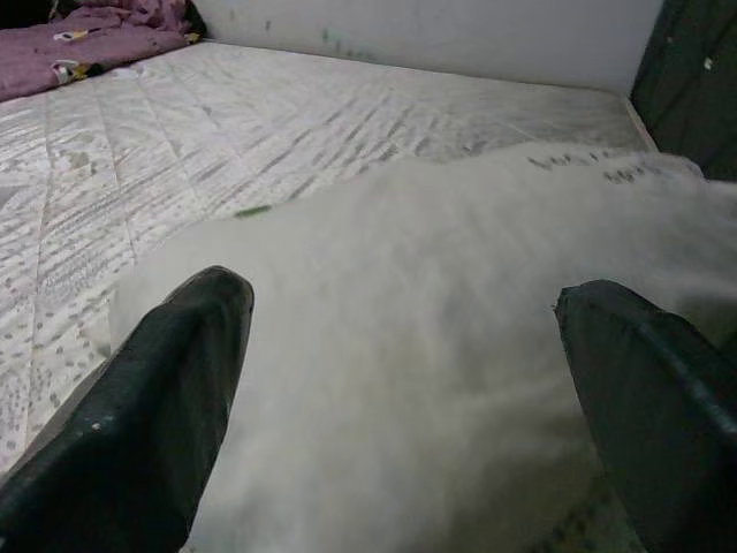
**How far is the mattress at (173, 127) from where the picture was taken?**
34.8 in.

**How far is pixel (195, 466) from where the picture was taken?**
2.9 in.

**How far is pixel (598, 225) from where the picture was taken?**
13.0 in.

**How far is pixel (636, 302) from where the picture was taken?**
3.4 in.

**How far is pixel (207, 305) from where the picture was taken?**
3.1 in.

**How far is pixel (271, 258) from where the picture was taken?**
12.1 in.

